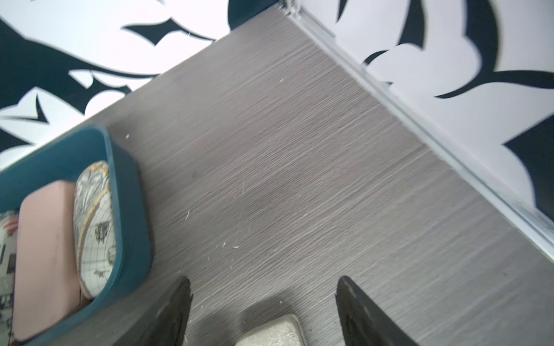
How big a vertical shift, in the tool frame, aims the gripper at the pink case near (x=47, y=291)? A rough figure will do.
5 in down
Robot self-check: advance 17 in in gripper direction; still short of the teal storage box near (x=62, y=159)?
No
Must the end effector translate rightward to align with the pink case?
No
The gripper needs to line up with the teal storage box; what side-to-side move does that take? A rough figure will do.
13 in to the left
What's the approach-axis offset to the pink case from the fingertips? A rough figure will do.
~3 in
